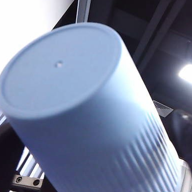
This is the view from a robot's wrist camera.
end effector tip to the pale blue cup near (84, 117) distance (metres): 0.053
